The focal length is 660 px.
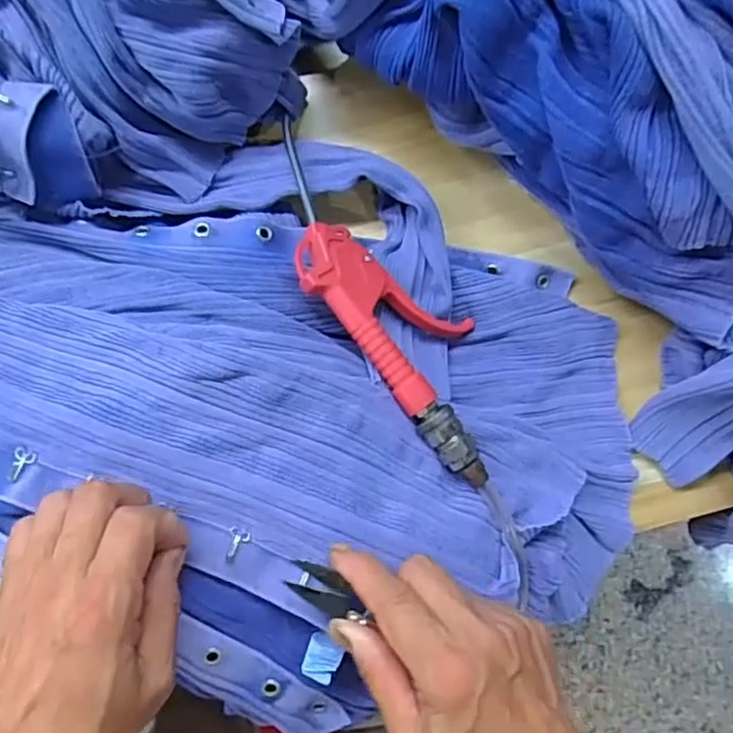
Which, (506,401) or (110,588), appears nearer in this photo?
(110,588)

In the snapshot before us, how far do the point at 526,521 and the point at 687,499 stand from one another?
0.126 m

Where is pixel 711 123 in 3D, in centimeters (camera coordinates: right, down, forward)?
(17.5, -12.3, 33.4)

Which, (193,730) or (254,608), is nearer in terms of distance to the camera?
(254,608)

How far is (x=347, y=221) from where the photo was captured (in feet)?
1.459

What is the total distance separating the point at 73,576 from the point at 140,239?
0.209m

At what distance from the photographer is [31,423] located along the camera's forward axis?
34.0 cm

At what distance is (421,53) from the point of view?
0.367 meters

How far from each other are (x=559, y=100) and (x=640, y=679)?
1093 millimetres

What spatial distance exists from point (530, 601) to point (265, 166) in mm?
322

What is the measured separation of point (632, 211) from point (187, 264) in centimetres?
25.9

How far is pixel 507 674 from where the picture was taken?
278 mm

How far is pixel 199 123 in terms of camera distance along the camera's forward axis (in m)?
0.399

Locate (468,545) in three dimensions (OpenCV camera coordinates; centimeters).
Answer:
(5.8, 10.2, 37.6)

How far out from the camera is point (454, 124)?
16.58 inches

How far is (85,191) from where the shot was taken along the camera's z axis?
394 mm

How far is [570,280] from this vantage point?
439mm

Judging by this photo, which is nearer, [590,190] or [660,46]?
[660,46]

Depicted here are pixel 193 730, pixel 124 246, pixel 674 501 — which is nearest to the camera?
pixel 124 246

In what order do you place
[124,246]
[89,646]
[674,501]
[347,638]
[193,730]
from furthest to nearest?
[193,730]
[674,501]
[124,246]
[347,638]
[89,646]

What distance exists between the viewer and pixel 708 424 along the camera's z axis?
1.350ft

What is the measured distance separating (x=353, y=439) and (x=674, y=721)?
1.091 metres

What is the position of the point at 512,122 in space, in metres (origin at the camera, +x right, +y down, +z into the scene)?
(0.084, -0.140, 0.378)
